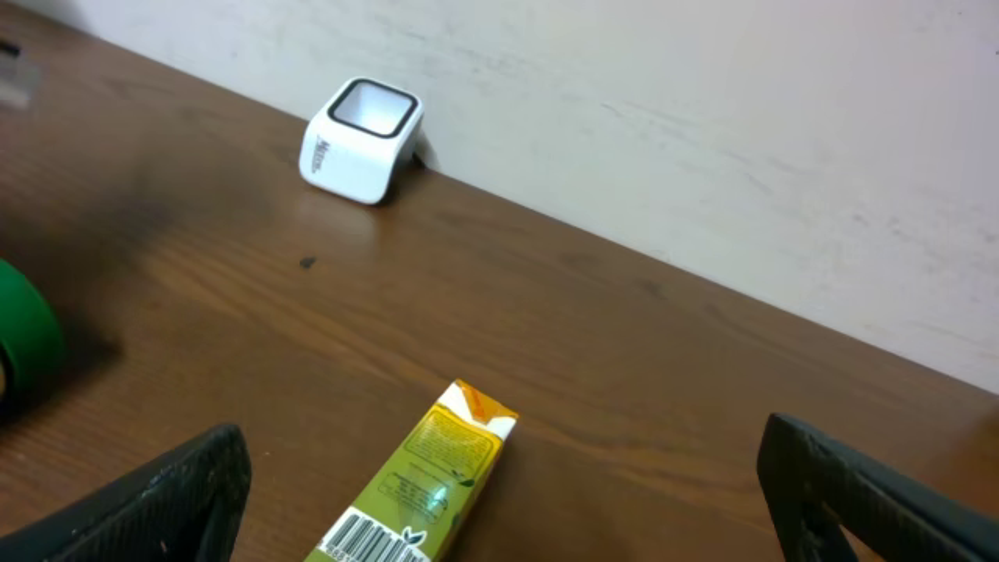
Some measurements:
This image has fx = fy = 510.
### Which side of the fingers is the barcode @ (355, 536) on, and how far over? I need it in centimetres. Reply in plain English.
The side offset from the fingertips to the barcode @ (355, 536) works out to 5.1 centimetres to the left.

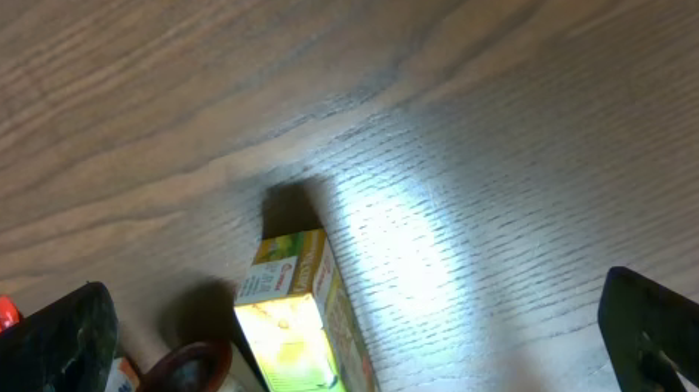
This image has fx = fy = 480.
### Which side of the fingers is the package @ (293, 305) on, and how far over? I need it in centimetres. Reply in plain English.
The side offset from the fingertips to the package @ (293, 305) works out to 2.4 centimetres to the left.

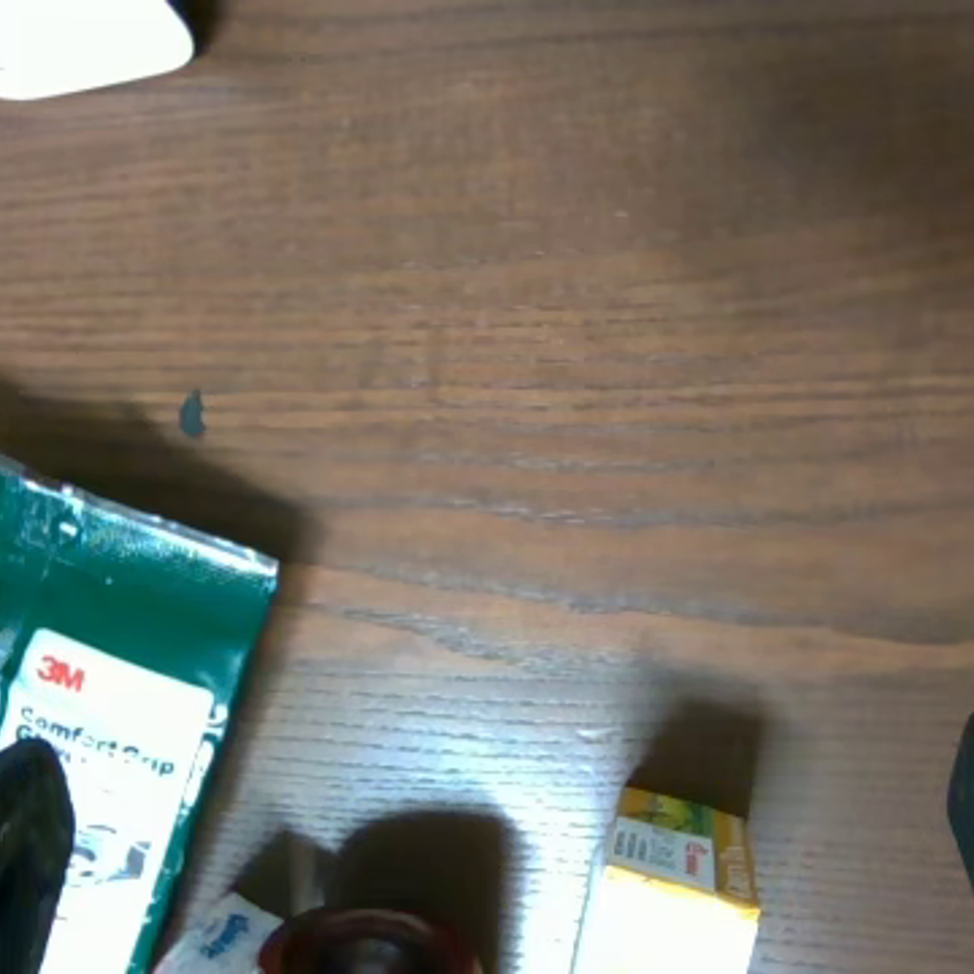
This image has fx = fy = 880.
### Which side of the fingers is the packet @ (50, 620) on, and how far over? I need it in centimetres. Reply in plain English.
The side offset from the fingertips to the packet @ (50, 620) works out to 13.5 centimetres to the left.

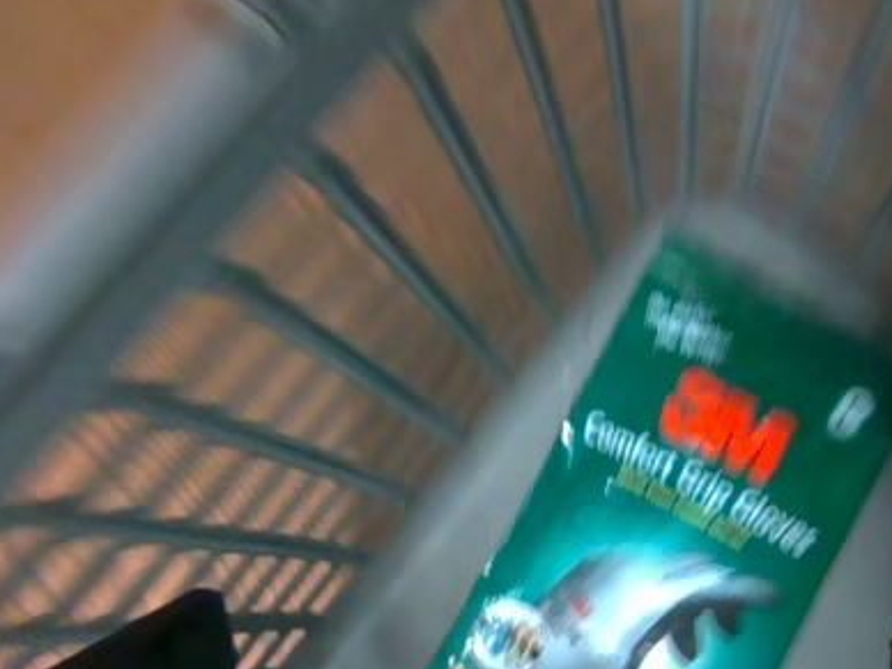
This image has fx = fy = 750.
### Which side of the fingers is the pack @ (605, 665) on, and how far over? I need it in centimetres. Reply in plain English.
The side offset from the fingertips to the pack @ (605, 665) works out to 2.2 centimetres to the right.

